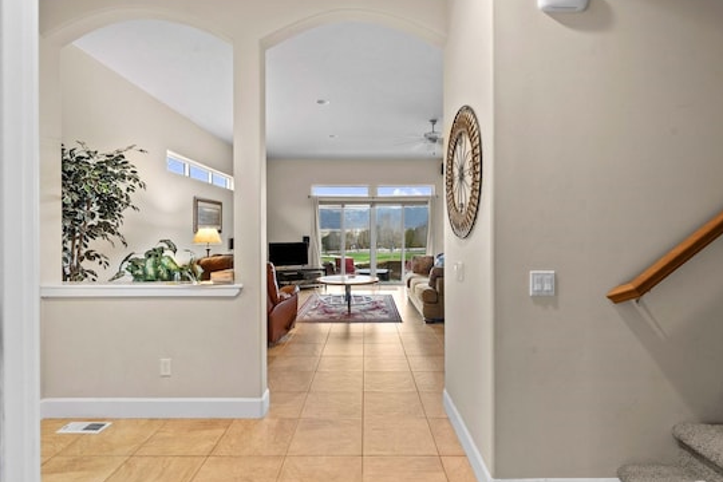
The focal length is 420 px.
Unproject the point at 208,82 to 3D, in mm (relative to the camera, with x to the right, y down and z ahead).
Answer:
(-1778, -1845, 4856)

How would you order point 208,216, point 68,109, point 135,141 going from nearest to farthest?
point 68,109
point 135,141
point 208,216

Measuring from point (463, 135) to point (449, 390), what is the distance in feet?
5.71

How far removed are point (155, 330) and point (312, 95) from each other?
3.49m

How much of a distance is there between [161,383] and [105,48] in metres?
3.19

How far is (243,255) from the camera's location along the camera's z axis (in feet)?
9.40

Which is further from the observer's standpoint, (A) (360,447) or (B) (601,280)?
(A) (360,447)

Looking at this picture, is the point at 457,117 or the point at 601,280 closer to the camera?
the point at 601,280

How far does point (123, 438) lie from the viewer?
8.72ft

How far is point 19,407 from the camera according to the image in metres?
0.47

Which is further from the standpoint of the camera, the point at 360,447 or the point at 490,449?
the point at 360,447

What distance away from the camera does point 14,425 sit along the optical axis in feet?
1.50

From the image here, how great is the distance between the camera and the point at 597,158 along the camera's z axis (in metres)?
2.01

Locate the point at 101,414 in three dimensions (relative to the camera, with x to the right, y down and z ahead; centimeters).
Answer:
(-176, 117, 290)

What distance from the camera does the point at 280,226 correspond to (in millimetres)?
9667

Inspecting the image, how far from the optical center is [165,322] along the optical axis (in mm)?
2880

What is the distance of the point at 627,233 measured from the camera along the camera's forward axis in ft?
6.63

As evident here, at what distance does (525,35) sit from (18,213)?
2.12 metres

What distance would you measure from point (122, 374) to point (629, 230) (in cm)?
318

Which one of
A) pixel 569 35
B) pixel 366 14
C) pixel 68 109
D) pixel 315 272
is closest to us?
pixel 569 35

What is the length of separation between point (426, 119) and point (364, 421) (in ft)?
15.5

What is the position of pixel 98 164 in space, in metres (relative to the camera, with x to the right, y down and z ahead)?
(-2.14, -0.63, 3.43)

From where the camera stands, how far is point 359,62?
4281 millimetres
